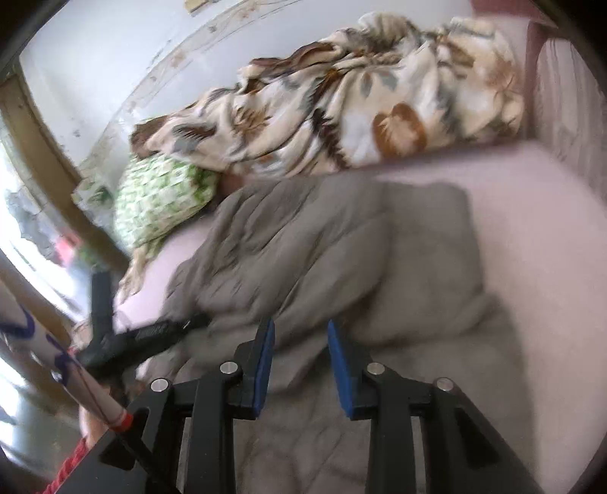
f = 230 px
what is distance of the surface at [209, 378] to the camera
Approx. 6.9 centimeters
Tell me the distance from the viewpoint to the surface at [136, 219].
Approx. 58.2 centimeters
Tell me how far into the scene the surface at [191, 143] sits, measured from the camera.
Approx. 44.9 centimeters
